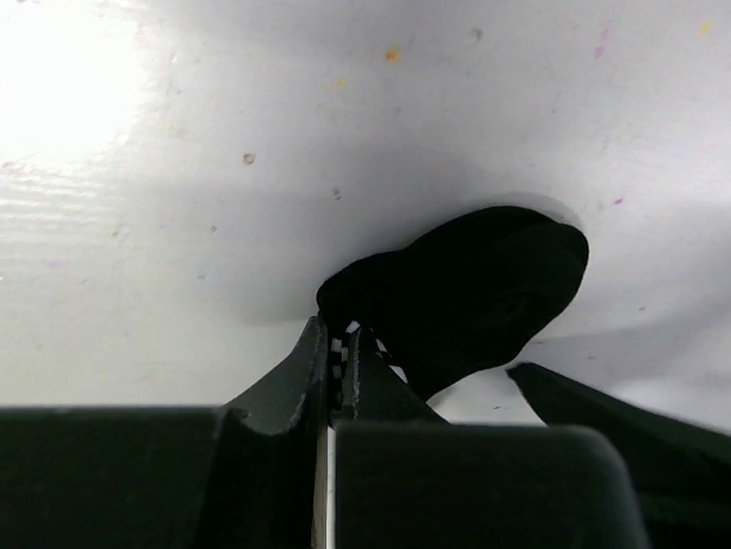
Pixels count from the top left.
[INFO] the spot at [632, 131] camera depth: 14.2cm
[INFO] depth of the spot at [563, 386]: 17.5cm
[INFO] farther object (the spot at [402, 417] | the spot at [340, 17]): The spot at [340, 17]
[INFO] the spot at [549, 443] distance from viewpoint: 3.2cm
